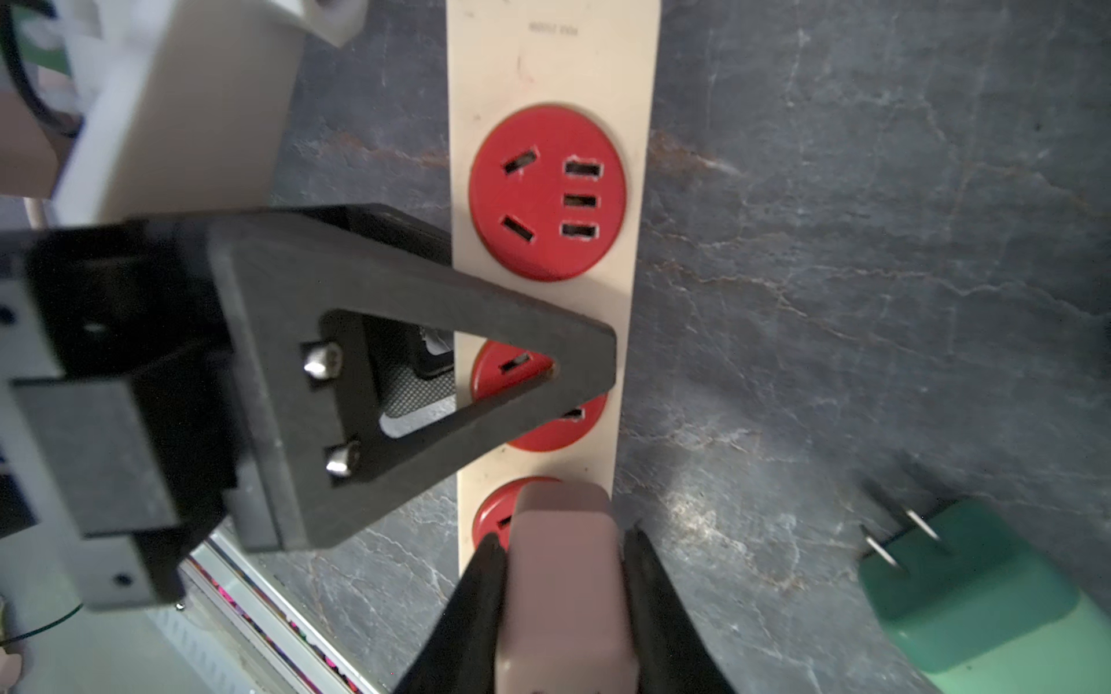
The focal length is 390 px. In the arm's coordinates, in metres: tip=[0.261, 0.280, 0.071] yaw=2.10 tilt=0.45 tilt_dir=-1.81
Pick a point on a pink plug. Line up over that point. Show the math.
Pink plug: pixel (566, 593)
Where the gripper would land: (611, 454)
Error right in the picture ≈ 0.008 m, after correcting for the viewing angle (in raw pixels, the point is left of the landing spot)
Error up in the picture ≈ 0.010 m, after correcting for the viewing angle (in raw pixels, the point is below the landing spot)
Picture right, in the arm's axes = (cos(yaw), sin(yaw)) = (cos(2.10), sin(2.10)) = (-0.505, 0.863)
Picture up, in the arm's axes = (-sin(yaw), cos(yaw)) = (-0.863, -0.505)
Move = error right × picture right + error up × picture up = 0.008 × (-0.505, 0.863) + 0.010 × (-0.863, -0.505) = (-0.013, 0.002) m
Goal = tip + move = (0.261, 0.280) + (-0.013, 0.002) = (0.248, 0.282) m
Length of the move = √((-0.013)² + 0.002²) = 0.013 m
Lined up to begin with (within 0.02 m)? 0.013 < 0.02, so yes
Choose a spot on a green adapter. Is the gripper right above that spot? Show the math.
Green adapter: pixel (974, 602)
Where the gripper would land: (611, 454)
Error right in the picture ≈ 0.098 m
Error up in the picture ≈ -0.011 m
Picture right, in the arm's axes = (cos(yaw), sin(yaw)) = (cos(2.10), sin(2.10)) = (-0.505, 0.863)
Picture up, in the arm's axes = (-sin(yaw), cos(yaw)) = (-0.863, -0.505)
Move = error right × picture right + error up × picture up = 0.098 × (-0.505, 0.863) + (-0.011) × (-0.863, -0.505) = (-0.040, 0.090) m
Goal = tip + move = (0.261, 0.280) + (-0.040, 0.090) = (0.221, 0.370) m
Length of the move = √((-0.040)² + 0.090²) = 0.098 m
Lined up (within 0.02 m)? 0.098 ≥ 0.02, so no
